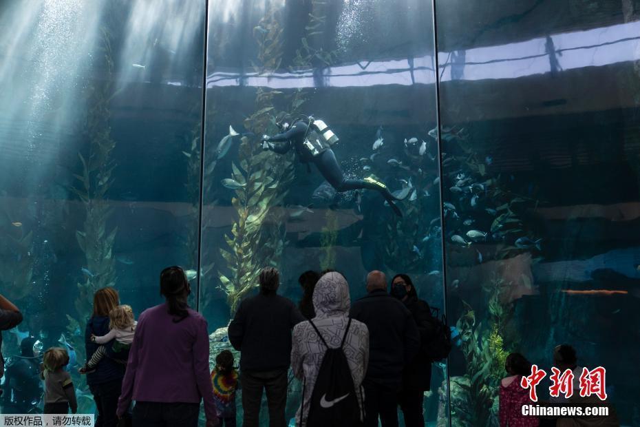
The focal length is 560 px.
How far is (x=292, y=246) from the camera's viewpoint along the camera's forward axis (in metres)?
8.63

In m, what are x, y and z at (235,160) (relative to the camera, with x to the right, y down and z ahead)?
(-1.37, -0.85, 9.13)

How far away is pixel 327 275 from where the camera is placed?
274 centimetres

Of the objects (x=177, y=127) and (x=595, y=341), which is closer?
(x=595, y=341)

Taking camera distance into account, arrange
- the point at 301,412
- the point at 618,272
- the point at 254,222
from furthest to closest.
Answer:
the point at 254,222, the point at 618,272, the point at 301,412

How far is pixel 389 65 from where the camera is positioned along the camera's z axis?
9.03 m

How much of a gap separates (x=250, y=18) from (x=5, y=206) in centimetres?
487

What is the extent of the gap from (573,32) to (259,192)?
190 inches

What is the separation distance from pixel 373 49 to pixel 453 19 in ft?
5.34

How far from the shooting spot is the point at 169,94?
9.29m

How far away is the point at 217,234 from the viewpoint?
866cm

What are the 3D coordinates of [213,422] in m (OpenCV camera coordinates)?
(-0.53, 1.03, 2.78)

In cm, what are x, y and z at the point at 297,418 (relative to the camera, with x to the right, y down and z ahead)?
(-11, 99, 272)

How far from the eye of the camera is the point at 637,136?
6.59 m

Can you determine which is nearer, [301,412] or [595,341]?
[301,412]

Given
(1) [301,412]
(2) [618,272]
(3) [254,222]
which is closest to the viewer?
(1) [301,412]

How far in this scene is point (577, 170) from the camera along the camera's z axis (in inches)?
268

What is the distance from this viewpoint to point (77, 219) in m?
8.76

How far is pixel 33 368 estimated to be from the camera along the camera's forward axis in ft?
27.7

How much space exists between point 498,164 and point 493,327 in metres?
2.14

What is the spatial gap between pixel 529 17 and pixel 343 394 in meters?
6.52

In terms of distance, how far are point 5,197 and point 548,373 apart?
328 inches

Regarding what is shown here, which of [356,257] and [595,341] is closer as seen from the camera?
[595,341]
